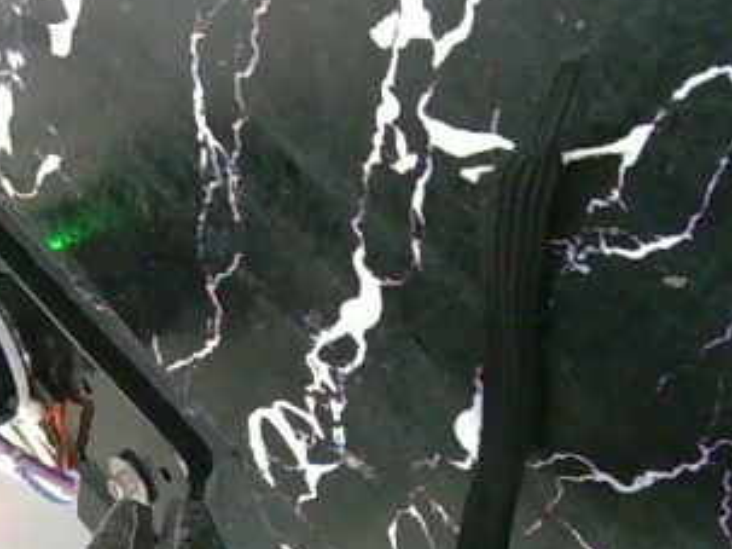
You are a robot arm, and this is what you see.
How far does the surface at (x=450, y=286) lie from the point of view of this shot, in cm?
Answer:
20.1cm from the camera.
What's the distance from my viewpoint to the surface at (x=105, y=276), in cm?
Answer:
Its depth is about 29.7cm.
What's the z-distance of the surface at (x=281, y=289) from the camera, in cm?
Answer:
Close to 23.8cm.
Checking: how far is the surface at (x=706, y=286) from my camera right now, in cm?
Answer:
Its depth is about 16.3cm.
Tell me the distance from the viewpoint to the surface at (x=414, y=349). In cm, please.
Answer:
Estimated at 21.5cm.
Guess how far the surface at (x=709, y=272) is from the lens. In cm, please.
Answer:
Somewhere near 16.2cm.
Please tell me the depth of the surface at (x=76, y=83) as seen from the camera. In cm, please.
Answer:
It's 26.4cm away.
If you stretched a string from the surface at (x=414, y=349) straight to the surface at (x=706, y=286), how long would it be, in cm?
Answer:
6.7cm or so.
